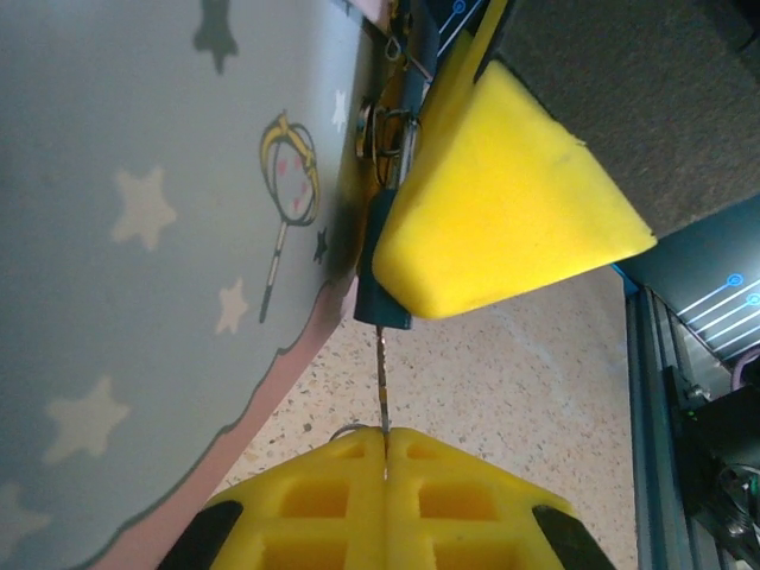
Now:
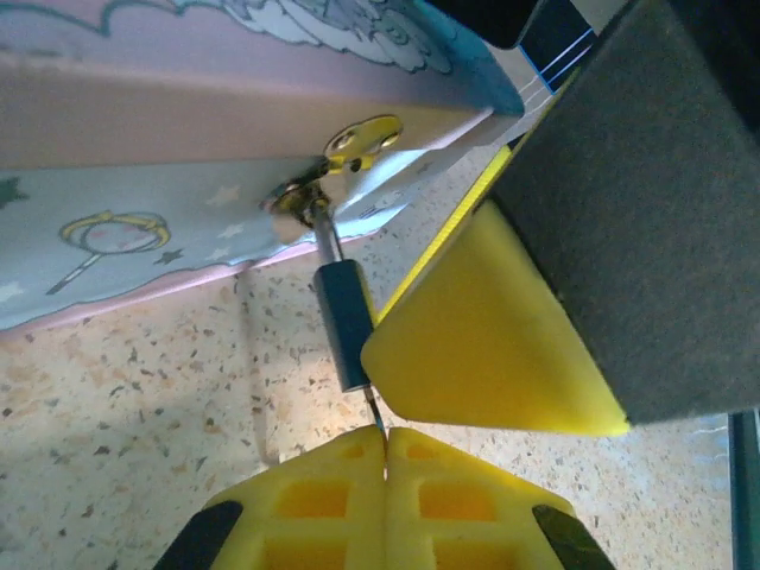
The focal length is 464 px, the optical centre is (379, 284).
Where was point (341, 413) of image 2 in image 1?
[251, 461]
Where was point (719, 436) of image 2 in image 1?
[618, 368]
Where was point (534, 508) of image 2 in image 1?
on the gripper
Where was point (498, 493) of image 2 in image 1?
on the gripper
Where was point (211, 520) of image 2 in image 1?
on the gripper
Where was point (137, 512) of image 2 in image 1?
out of view
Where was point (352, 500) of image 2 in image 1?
on the gripper
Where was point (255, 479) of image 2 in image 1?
on the gripper
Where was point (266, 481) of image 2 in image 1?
on the gripper
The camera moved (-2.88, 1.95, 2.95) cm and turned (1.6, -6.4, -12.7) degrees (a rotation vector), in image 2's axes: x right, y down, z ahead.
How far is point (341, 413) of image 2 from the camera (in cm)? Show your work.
Match in image 1: (251, 461)
Lens distortion: small
With the camera's turn undone = (251, 461) rotated by (-1.6, 6.4, 12.7) degrees = (268, 444)
Parallax in x = 268 − 341 = -73 px
Pixels from centre = 268 − 379 = -111 px
Depth = (focal length × move right − pixels from centre × move ahead) / parallax = (464 × (-2.88) − (-111) × 2.95) / (-73) = (-1336.32 − (-327.45)) / (-73) = -1008.87 / (-73) = 13.8 cm
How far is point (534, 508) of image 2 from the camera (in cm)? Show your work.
Match in image 1: it moves with the camera, so can't triangulate
Depth by eye ≈ 6.3 cm
